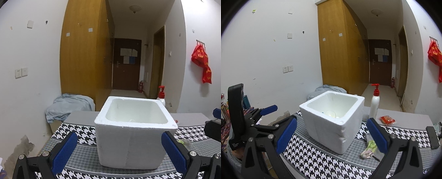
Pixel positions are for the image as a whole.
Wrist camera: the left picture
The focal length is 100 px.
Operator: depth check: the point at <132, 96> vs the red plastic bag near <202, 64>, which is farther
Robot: The point at <132, 96>
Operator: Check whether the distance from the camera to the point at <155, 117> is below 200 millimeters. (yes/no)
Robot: No
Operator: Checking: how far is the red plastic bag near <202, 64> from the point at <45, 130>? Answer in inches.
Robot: 93.6 inches
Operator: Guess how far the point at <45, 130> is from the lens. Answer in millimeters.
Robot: 1060 millimeters
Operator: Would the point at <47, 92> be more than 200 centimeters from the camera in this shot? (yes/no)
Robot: No
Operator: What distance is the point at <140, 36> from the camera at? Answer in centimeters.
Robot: 342.8 centimeters
